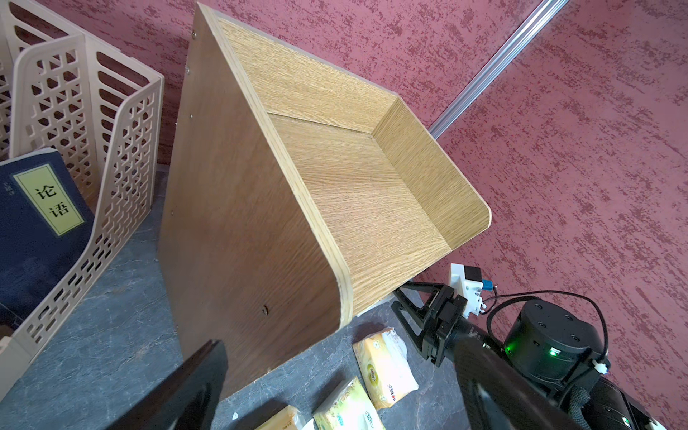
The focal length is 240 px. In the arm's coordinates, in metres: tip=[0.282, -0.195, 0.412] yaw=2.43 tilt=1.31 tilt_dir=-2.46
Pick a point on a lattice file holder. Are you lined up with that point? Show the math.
Lattice file holder: pixel (87, 96)
Spot straight below the gripper: below the image
Error right in the image ≈ -0.272 m
Error up in the image ≈ 0.298 m
Image right, in the arm's axes = (cos(yaw), sin(yaw)) = (cos(2.43), sin(2.43)) = (-0.757, 0.653)
Image up, in the arm's axes = (-sin(yaw), cos(yaw)) = (-0.653, -0.757)
Move = error right × image right + error up × image up = -0.272 × (-0.757, 0.653) + 0.298 × (-0.653, -0.757) = (0.011, -0.403) m
Goal = tip + move = (0.282, -0.195) + (0.011, -0.403) = (0.293, -0.598) m
Distance to move = √(0.011² + (-0.403)²) = 0.403 m
Lined up (within 0.02 m)? 0.403 ≥ 0.02, so no
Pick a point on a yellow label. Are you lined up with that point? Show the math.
Yellow label: pixel (56, 212)
Spot straight below the gripper: below the image
Error right in the image ≈ -0.244 m
Error up in the image ≈ 0.190 m
Image right, in the arm's axes = (cos(yaw), sin(yaw)) = (cos(2.43), sin(2.43)) = (-0.757, 0.653)
Image up, in the arm's axes = (-sin(yaw), cos(yaw)) = (-0.653, -0.757)
Move = error right × image right + error up × image up = -0.244 × (-0.757, 0.653) + 0.190 × (-0.653, -0.757) = (0.061, -0.303) m
Goal = tip + move = (0.282, -0.195) + (0.061, -0.303) = (0.343, -0.498) m
Distance to move = √(0.061² + (-0.303)²) = 0.309 m
Lined up (within 0.02 m)? 0.309 ≥ 0.02, so no
